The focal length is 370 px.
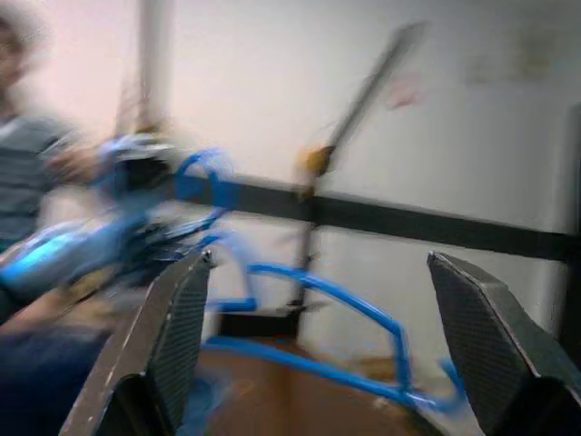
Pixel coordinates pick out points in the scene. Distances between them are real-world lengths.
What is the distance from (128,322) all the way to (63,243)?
341 mm

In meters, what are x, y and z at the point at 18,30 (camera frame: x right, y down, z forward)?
(-0.676, -0.452, 0.916)

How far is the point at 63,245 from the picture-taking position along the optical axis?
357mm

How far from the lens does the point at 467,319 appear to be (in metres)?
0.087

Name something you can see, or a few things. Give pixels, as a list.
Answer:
- hanger (305, 282)

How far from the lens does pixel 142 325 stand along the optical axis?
0.242ft

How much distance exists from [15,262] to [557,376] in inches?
16.79

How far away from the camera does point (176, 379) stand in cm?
7.7

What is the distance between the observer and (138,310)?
0.251 feet

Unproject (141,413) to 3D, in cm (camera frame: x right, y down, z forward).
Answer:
(-2.7, 3.7, 6.7)

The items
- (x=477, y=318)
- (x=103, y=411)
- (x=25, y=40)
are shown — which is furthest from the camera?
(x=25, y=40)

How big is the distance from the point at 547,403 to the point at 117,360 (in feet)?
0.259

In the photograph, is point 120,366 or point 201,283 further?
point 201,283

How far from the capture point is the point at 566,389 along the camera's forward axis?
0.213ft

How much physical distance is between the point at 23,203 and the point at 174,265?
3.566 ft

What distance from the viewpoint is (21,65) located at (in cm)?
93.4

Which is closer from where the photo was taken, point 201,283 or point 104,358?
point 104,358

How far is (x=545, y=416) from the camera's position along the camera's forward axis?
0.225ft
